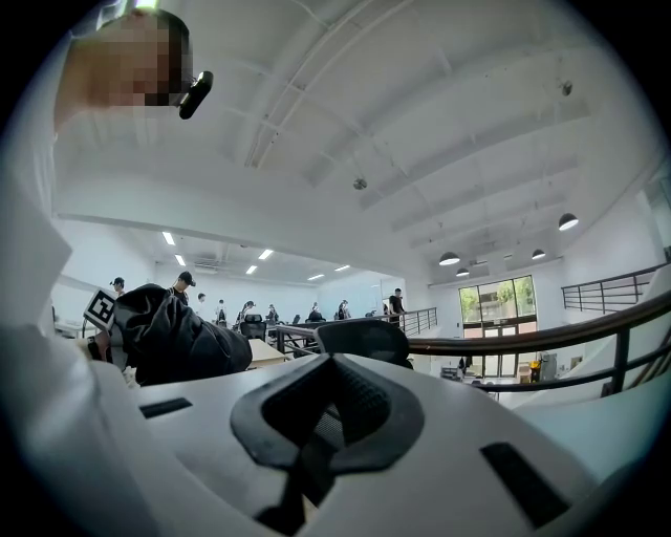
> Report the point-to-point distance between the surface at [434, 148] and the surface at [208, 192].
I'd say 3.59 m.
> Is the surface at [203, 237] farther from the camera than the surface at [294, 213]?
no
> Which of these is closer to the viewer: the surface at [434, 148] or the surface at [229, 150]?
It looks like the surface at [229, 150] is nearer.
